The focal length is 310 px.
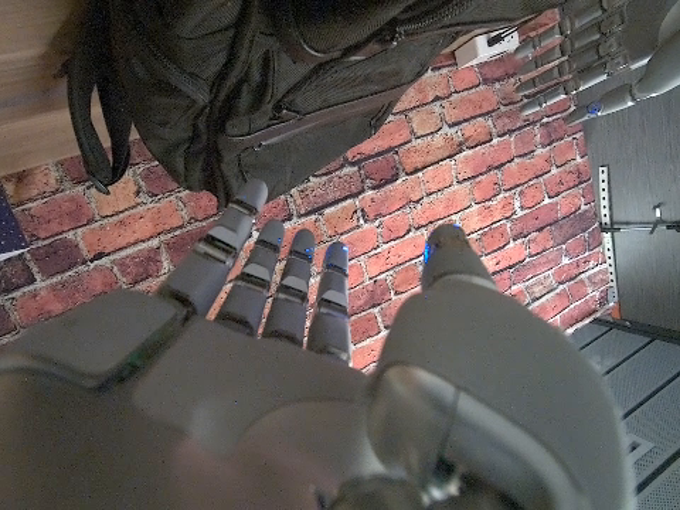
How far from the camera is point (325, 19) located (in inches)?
5.98

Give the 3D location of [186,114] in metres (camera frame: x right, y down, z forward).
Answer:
(-0.125, -0.105, 0.248)

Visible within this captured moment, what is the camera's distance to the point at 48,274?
22.50 inches

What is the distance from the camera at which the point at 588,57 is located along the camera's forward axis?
0.410m

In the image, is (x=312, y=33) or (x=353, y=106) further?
(x=353, y=106)

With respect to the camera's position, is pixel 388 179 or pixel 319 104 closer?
pixel 319 104

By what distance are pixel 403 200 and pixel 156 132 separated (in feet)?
2.098

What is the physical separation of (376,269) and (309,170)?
416 millimetres

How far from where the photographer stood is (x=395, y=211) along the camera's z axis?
0.819m

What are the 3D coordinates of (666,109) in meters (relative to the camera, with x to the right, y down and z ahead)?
(1.506, -0.621, 1.634)

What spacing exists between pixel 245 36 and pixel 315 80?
0.079 metres

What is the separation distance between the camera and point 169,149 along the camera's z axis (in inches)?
11.76

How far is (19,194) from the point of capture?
0.544 metres

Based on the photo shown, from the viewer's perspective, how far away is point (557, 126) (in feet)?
3.232

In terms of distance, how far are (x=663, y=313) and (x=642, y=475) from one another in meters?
0.972

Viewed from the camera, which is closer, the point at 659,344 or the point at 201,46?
the point at 201,46

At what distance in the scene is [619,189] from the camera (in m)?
1.874

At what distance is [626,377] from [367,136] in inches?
81.98

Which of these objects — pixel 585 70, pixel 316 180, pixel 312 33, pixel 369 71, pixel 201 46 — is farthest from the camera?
pixel 316 180

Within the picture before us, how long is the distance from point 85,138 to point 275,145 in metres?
0.205

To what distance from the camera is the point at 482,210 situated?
2.992ft

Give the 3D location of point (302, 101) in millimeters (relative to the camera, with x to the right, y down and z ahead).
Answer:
(-36, -130, 291)

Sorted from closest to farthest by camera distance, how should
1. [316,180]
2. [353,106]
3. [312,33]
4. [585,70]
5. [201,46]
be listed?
1. [312,33]
2. [201,46]
3. [353,106]
4. [585,70]
5. [316,180]
